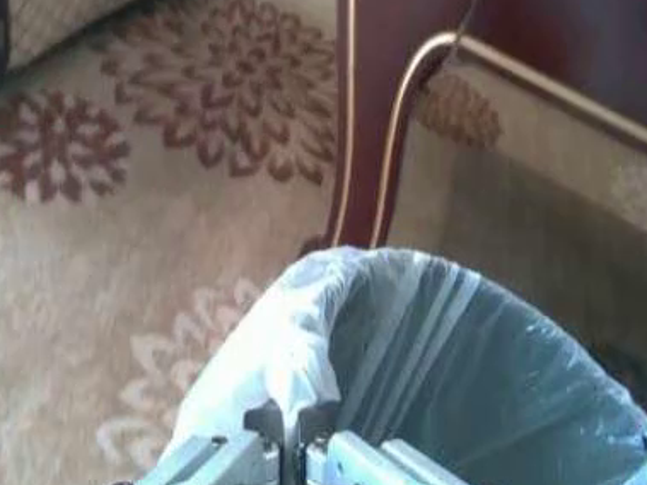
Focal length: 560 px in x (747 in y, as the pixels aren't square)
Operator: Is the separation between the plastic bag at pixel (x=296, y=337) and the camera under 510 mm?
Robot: Yes
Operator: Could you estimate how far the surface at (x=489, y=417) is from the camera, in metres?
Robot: Close to 0.309 m.
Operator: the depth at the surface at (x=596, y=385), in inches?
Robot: It's 11.4 in away.
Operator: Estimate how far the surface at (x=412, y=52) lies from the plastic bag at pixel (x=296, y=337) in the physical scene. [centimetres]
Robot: The distance is about 40.5 cm.
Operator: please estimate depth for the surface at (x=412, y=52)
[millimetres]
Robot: 583 mm from the camera.
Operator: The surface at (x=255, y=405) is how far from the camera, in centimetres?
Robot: The depth is 22.0 cm.
